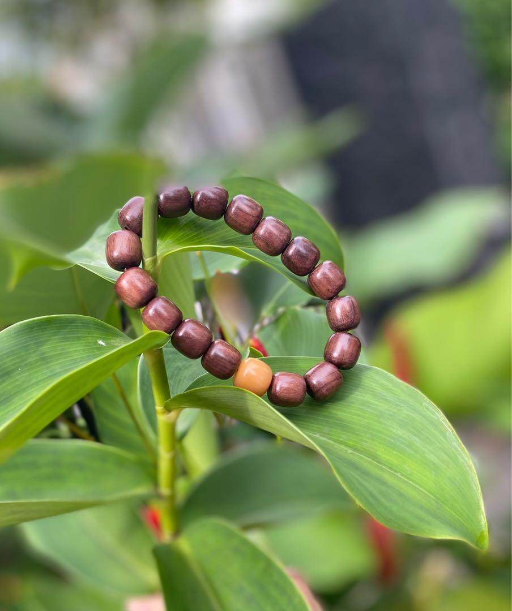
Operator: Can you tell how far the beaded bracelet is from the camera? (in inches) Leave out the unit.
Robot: 10.9
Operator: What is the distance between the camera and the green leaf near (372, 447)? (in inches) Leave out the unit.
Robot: 11.0
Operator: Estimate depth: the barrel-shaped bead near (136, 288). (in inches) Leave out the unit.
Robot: 10.8
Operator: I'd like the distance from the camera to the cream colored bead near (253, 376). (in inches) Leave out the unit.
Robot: 11.1
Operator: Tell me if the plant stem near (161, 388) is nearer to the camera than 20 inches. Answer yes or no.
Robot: Yes
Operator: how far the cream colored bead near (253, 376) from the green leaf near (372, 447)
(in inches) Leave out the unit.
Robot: 1.6
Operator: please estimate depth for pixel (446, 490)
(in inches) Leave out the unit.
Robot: 10.7
